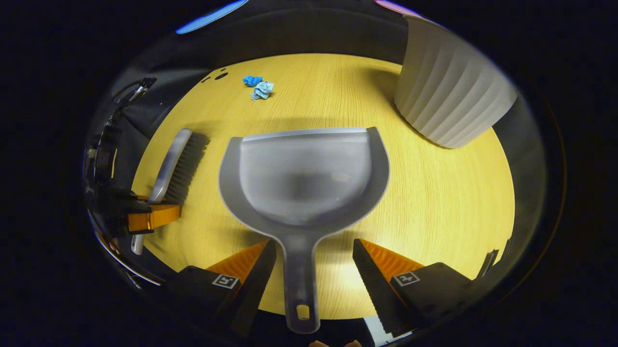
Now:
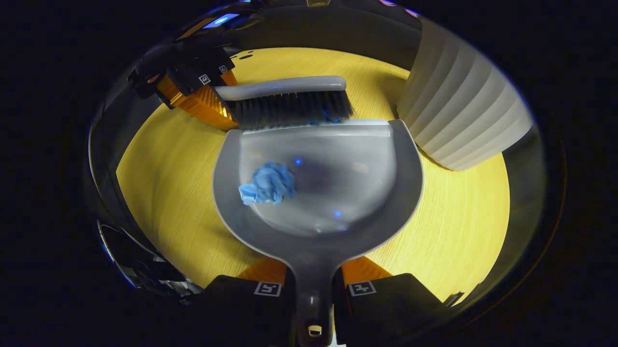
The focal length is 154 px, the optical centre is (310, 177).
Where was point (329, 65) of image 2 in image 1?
[320, 73]
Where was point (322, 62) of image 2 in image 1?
[312, 71]
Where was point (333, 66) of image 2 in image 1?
[325, 73]
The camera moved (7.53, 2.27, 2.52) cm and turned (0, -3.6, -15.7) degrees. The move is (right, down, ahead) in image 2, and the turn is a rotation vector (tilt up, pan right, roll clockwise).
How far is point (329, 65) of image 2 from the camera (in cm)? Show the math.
Same point in image 1: (320, 73)
Lens distortion: too large to triangulate
Depth ≈ 25.9 cm
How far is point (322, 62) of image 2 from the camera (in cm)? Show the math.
Same point in image 1: (312, 71)
Lens distortion: too large to triangulate
Depth ≈ 26.6 cm
